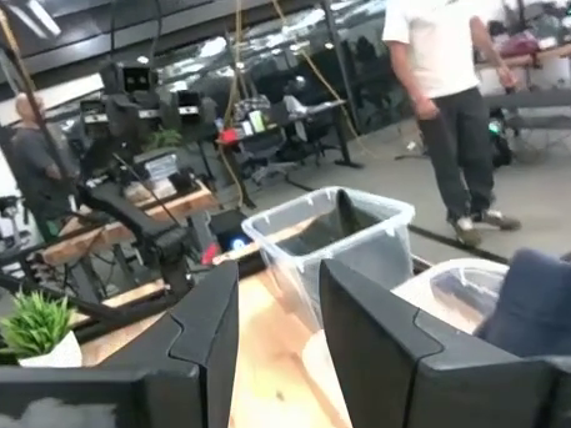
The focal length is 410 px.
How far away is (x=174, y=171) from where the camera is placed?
2156 millimetres

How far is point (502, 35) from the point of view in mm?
3479

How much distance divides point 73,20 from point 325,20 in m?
3.051

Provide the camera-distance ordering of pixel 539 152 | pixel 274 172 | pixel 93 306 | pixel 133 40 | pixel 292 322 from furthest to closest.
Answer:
pixel 274 172, pixel 133 40, pixel 539 152, pixel 93 306, pixel 292 322

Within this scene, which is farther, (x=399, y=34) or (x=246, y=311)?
(x=399, y=34)

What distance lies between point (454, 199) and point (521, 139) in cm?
158.9

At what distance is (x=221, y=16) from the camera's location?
491.9 centimetres

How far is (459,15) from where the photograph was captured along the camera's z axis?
2093mm

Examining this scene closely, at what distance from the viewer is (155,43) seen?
4822 mm

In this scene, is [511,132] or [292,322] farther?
[511,132]

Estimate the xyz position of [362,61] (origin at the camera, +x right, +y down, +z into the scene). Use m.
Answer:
(0.973, -1.946, 5.287)

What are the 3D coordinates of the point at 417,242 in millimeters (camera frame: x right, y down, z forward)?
(837, 183, 2691)

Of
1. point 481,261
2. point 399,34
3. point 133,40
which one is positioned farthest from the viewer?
point 133,40

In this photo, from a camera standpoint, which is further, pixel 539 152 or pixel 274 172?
pixel 274 172

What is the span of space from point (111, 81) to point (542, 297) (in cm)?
62.0

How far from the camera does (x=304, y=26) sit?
5.085m

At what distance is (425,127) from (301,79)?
10.384 ft

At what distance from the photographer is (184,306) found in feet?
0.249

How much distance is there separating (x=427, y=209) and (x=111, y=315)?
2779 mm

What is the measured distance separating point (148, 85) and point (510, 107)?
3.491m

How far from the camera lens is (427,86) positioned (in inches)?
86.83

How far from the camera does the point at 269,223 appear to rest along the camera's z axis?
2.268ft

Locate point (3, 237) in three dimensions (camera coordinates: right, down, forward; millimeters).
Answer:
(-1330, 112, 1792)
